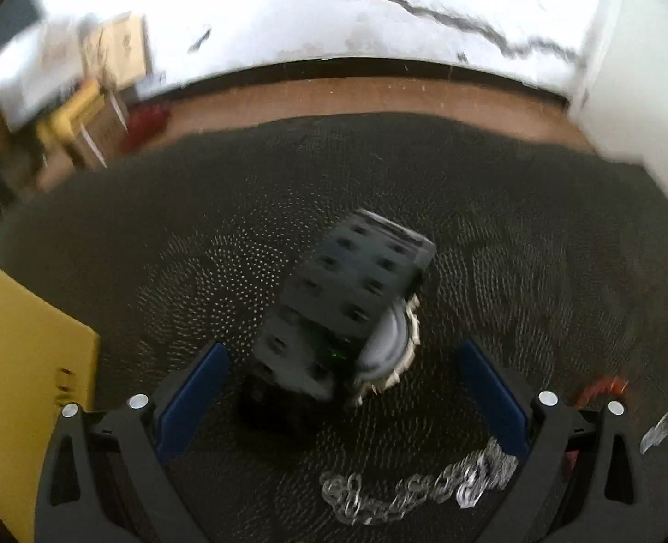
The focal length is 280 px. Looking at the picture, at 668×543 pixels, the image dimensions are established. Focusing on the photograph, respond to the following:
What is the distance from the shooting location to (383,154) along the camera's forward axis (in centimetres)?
18.0

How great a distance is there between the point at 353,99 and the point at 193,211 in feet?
3.513

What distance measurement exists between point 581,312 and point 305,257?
16.8 cm

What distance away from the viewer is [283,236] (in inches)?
5.97

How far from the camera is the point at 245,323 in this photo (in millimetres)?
130

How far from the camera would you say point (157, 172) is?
0.188 meters

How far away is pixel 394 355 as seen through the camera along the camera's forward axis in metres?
0.105

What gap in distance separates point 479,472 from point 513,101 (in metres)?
1.581

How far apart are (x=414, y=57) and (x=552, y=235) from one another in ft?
4.261

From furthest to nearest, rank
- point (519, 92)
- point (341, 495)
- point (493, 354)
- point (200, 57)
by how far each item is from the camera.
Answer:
point (519, 92) > point (200, 57) > point (493, 354) > point (341, 495)

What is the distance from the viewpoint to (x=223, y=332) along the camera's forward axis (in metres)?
0.128

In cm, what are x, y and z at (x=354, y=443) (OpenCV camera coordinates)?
(0.8, 7.2, 10.3)

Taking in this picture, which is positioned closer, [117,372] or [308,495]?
[308,495]

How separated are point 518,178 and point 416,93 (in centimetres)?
112.4

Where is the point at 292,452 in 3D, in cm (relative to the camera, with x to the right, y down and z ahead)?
(-1.8, 7.7, 10.2)

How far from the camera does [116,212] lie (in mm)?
172

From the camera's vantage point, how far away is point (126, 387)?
113mm

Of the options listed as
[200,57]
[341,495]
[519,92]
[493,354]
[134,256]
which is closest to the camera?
[341,495]

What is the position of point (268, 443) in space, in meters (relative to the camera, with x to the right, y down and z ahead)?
(-0.029, 0.074, 0.103)

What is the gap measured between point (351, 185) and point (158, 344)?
0.471 ft

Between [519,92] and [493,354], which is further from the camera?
[519,92]

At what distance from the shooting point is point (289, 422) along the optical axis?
106mm

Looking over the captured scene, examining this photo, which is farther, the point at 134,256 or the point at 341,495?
the point at 134,256
